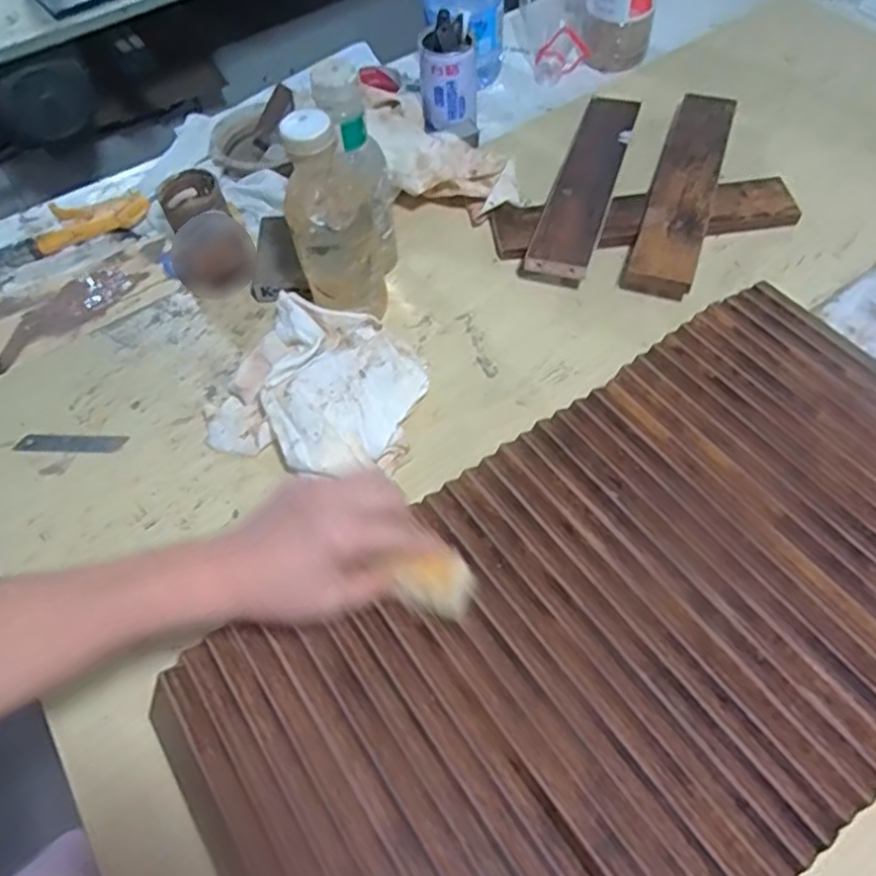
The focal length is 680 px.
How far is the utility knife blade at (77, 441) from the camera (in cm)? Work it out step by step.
Endpoints: (17, 442), (124, 444)
Real size ≈ 9.5 cm
Size in the image = √((124 - 17)² + (444 - 442)²) = 107 px
Distance from the camera = focal length · real size / size in the image = 680 · 9.5 / 107 = 60.4 cm
